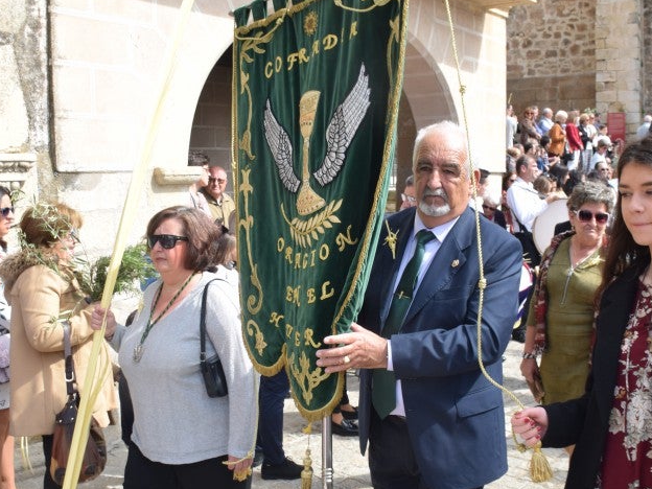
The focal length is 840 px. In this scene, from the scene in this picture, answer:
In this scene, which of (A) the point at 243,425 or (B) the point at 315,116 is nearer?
(B) the point at 315,116

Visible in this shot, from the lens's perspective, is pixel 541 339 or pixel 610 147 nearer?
pixel 541 339

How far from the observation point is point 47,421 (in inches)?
149

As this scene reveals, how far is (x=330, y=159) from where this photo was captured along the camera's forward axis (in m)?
2.46

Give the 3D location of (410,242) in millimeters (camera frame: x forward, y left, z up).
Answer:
(2797, -280, 5)

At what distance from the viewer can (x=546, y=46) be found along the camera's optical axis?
21441 millimetres

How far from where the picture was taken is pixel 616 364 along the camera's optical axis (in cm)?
225

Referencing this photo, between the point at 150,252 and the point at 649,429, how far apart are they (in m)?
1.88

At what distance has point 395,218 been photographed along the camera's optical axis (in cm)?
294

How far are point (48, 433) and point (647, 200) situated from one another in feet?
9.38

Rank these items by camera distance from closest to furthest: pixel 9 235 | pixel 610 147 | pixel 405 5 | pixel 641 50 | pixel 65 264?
1. pixel 405 5
2. pixel 65 264
3. pixel 9 235
4. pixel 610 147
5. pixel 641 50

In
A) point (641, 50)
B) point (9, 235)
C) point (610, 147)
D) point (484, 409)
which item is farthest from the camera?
point (641, 50)

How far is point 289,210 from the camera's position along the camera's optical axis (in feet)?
8.75

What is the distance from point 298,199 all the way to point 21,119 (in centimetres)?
325

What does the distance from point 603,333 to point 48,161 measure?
4.06 m

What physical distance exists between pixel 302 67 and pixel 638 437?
4.80ft

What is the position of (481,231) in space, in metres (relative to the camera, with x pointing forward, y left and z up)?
(2.72, -0.50, 0.04)

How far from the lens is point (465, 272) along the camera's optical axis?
2639 millimetres

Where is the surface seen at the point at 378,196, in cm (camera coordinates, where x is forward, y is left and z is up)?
(231, -14, 13)

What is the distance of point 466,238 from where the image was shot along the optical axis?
2.69 metres

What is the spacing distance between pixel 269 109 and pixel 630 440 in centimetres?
151

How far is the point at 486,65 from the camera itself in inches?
377
